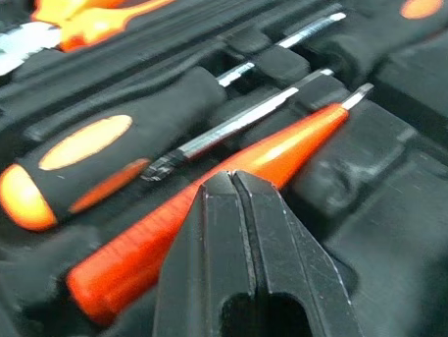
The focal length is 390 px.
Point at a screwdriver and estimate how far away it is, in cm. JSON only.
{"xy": [97, 155], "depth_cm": 11.2}
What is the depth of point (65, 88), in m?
0.126
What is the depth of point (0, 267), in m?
0.091
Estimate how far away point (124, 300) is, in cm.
9.1
